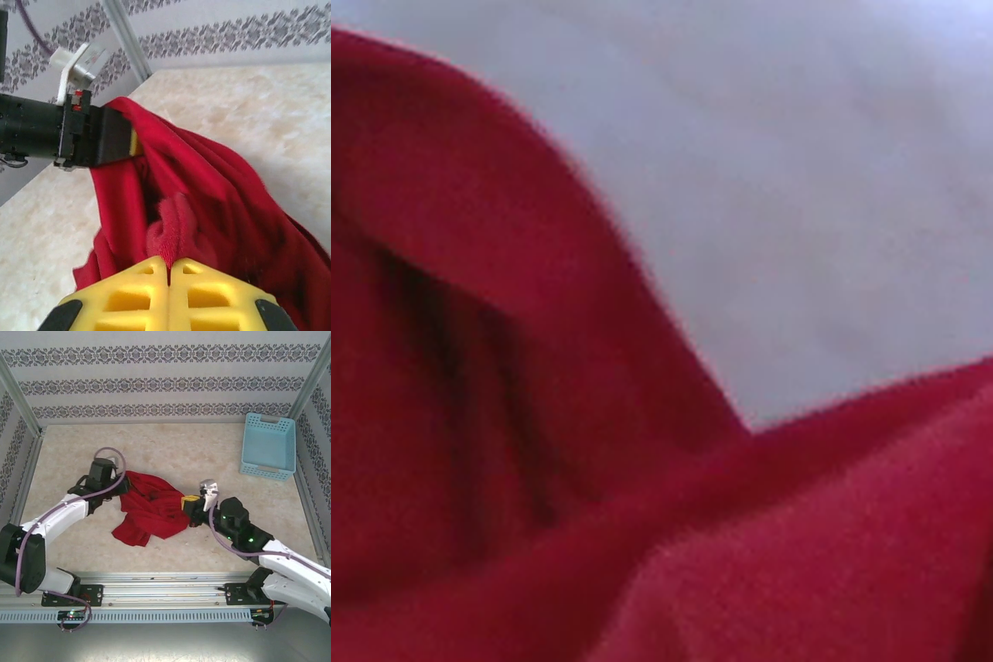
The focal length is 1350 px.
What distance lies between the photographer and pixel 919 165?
0.814 ft

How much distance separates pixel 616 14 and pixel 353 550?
0.326 feet

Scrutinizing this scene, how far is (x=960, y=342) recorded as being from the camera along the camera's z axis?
243 mm

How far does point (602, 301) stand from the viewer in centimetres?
22.1

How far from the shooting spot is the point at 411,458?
20.8cm

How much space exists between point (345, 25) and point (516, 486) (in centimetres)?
7.8

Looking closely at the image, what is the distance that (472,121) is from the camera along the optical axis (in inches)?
8.72

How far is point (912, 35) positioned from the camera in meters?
0.254

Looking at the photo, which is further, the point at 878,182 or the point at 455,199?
the point at 878,182

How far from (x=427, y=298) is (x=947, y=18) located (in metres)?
0.114

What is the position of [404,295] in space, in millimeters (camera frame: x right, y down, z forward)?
(-38, -6, 215)

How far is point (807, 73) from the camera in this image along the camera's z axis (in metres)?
0.245

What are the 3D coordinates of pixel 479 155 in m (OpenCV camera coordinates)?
(-0.028, -0.028, 0.220)

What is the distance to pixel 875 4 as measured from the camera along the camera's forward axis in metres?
0.252

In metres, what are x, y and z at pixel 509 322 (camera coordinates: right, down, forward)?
(-0.023, -0.001, 0.215)

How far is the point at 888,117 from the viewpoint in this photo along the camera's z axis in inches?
9.78

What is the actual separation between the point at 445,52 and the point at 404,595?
87 mm
